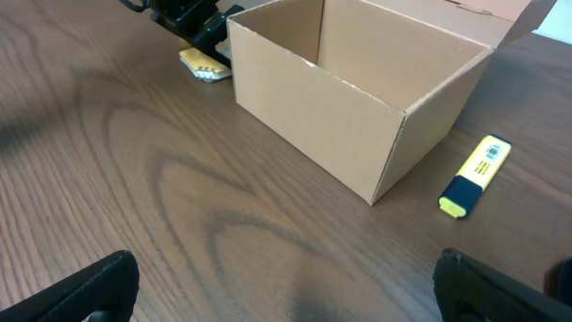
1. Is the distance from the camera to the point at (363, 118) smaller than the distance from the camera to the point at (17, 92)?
Yes
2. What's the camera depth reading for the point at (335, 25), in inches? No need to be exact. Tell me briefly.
Roughly 14 in.
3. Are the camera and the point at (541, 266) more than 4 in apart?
Yes
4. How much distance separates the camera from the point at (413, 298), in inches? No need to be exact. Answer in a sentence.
The point at (413, 298) sits about 8 in away.
